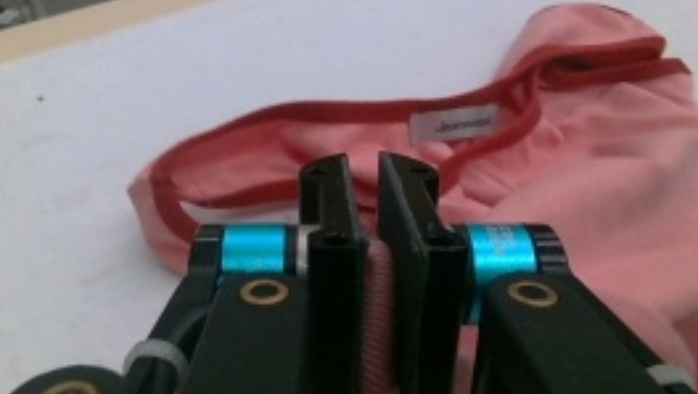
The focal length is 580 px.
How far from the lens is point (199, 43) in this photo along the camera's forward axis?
361 millimetres

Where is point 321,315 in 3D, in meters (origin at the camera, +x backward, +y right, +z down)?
(-0.086, -0.004, 0.018)

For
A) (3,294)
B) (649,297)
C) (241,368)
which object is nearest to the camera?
(241,368)

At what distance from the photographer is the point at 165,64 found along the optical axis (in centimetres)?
34.3

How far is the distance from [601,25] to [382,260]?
0.289 meters

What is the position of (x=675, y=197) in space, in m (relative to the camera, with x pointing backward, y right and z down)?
(-0.218, 0.119, 0.000)

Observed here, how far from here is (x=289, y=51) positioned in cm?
35.6

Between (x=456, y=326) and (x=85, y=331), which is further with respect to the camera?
(x=85, y=331)

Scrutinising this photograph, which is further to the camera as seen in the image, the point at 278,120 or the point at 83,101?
the point at 83,101

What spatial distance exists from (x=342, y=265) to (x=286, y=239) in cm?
1.1

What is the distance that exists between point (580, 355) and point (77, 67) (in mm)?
349

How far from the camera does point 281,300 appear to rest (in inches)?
2.85

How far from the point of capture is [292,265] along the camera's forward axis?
0.087 metres

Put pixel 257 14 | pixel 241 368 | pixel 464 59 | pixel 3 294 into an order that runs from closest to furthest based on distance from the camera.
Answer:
1. pixel 241 368
2. pixel 3 294
3. pixel 464 59
4. pixel 257 14

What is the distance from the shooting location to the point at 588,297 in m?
0.079

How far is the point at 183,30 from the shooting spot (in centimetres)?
37.4

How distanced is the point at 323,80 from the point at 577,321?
280 millimetres

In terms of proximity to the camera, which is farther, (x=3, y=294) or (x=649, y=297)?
(x=3, y=294)

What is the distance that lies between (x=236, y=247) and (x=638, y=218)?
172 millimetres

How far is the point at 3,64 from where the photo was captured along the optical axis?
0.339 meters

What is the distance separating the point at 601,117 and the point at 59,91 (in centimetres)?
29.4

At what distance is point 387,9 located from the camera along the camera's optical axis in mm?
400

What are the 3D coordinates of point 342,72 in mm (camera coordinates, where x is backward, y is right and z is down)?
(-341, -4, -74)
